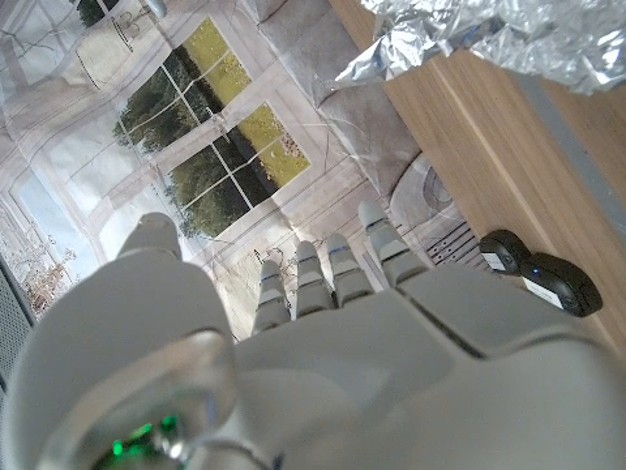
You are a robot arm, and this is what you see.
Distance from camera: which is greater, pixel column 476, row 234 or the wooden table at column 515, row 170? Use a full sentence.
Between pixel column 476, row 234 and the wooden table at column 515, row 170, the one lying at greater depth is pixel column 476, row 234.
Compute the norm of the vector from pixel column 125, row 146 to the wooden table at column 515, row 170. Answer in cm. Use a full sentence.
Pixel column 125, row 146 and the wooden table at column 515, row 170 sit about 60.4 cm from each other.
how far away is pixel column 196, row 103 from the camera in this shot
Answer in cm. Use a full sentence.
The depth of pixel column 196, row 103 is 53.6 cm.
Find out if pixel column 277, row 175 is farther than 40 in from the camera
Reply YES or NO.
NO.
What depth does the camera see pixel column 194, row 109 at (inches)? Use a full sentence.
The distance between the lens and pixel column 194, row 109 is 21.0 in.
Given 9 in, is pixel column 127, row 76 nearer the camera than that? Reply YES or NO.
NO.
